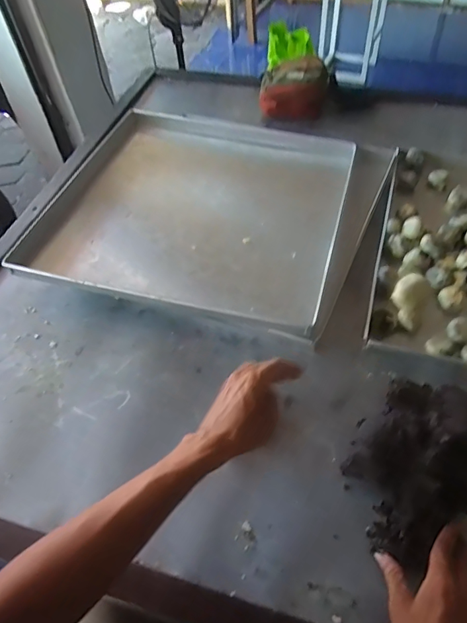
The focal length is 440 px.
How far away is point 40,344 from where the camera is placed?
0.687 metres

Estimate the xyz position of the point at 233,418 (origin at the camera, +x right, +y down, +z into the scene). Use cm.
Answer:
(0.0, 10.8, 43.6)

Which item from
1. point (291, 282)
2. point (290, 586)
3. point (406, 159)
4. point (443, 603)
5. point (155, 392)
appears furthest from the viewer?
point (406, 159)

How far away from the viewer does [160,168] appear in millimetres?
890

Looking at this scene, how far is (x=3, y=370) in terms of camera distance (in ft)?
2.154

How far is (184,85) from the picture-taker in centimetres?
118.5

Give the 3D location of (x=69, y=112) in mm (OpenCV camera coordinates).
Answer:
(-583, -704, 1607)

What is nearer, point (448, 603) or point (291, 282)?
point (448, 603)

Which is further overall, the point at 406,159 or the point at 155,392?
the point at 406,159

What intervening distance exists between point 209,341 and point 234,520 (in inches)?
10.36

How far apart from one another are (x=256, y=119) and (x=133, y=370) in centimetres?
86.7

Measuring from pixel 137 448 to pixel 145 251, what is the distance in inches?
13.22

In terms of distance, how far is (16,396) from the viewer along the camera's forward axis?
0.630 metres

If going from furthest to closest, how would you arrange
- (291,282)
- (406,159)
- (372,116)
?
(372,116) → (406,159) → (291,282)

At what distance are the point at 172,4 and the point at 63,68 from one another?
41.7cm

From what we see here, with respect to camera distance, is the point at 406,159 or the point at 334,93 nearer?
the point at 406,159

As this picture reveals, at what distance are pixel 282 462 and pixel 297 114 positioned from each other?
32.27 inches

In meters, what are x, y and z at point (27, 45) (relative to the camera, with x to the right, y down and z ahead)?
(-0.653, -0.841, 1.448)

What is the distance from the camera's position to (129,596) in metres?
0.443

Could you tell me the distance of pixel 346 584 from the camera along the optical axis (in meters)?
0.457

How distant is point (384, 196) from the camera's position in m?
0.805

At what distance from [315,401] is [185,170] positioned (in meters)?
0.536

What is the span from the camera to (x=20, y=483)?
1.820 feet
